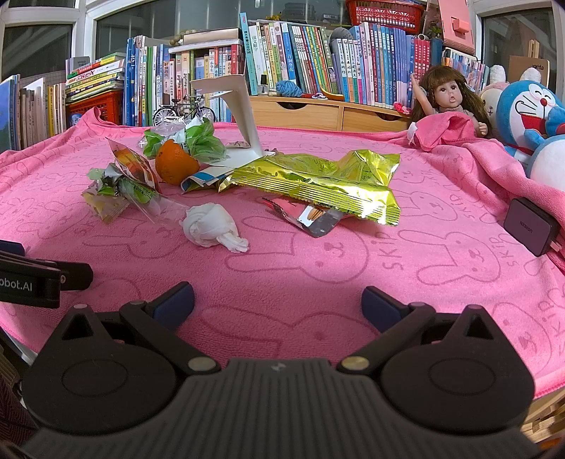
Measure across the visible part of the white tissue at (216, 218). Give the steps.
Real size ≈ 3.0 cm
Edge pixels: (211, 245), (219, 204)
Size in pixels = sqrt((219 - 211)^2 + (245 - 204)^2) = 42 px
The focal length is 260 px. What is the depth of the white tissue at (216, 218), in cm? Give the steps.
Distance from the camera = focal length * real size / size in pixels = 260 * 3.0 / 42 = 18.6 cm
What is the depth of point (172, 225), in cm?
21.3
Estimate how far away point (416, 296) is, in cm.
15.1
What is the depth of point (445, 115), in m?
0.413
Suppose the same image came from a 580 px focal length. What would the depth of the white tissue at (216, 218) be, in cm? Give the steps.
Distance from the camera = focal length * real size / size in pixels = 580 * 3.0 / 42 = 41.4 cm
